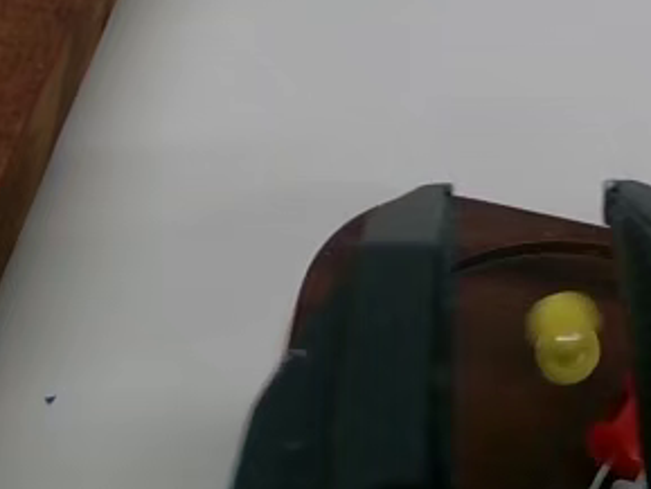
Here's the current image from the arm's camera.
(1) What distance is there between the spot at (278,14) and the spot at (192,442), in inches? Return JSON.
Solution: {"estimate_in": 3.0}
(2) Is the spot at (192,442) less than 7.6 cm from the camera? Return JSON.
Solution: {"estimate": false}
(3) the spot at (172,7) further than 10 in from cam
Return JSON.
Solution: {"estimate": false}
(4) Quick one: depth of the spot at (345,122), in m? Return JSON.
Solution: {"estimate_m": 0.142}
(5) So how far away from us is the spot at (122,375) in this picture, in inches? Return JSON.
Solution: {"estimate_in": 4.4}
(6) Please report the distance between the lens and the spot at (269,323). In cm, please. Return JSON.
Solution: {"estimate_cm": 12.1}
